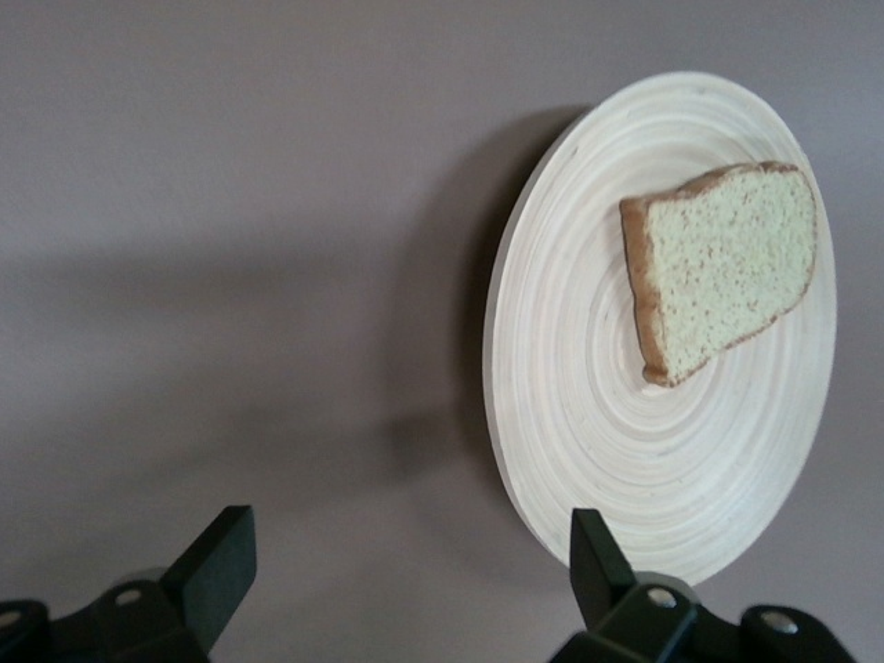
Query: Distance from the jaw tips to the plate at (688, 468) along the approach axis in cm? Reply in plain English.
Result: I'd say 19 centimetres.
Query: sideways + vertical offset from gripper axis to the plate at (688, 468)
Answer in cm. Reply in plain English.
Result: Move 17 centimetres right and 4 centimetres down.
